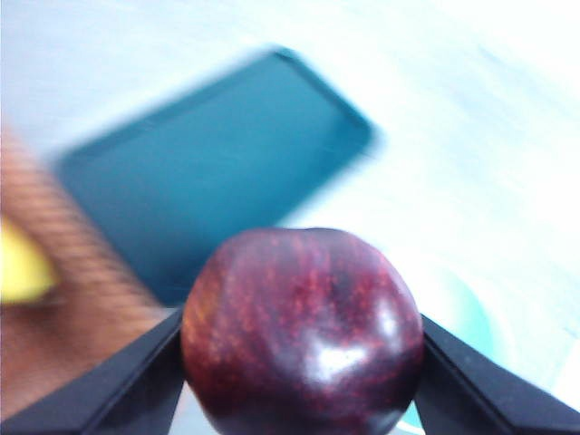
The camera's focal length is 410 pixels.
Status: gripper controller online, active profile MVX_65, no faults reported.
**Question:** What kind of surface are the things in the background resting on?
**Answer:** A pale, whitish surface

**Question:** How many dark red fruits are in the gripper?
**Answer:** Just one

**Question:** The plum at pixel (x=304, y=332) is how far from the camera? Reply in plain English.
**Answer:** In camera coordinates, the plum at pixel (x=304, y=332) has a depth of 3.4 inches.

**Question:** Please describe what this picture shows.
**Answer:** A shiny dark red, plum-like fruit is held between black gripper fingers above a pale surface, with a dark teal rectangular object, a brown object with something yellow by it, and a light green round shape blurred behind it.

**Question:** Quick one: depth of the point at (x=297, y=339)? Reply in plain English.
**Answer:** The point at (x=297, y=339) lies at roughly 3.4 inches from the camera.

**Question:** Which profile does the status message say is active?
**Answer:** The active profile is MVX_65.

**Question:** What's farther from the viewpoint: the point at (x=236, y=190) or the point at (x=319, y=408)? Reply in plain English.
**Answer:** From the camera's viewpoint, the farther of the point at (x=236, y=190) and the point at (x=319, y=408) is the point at (x=236, y=190).

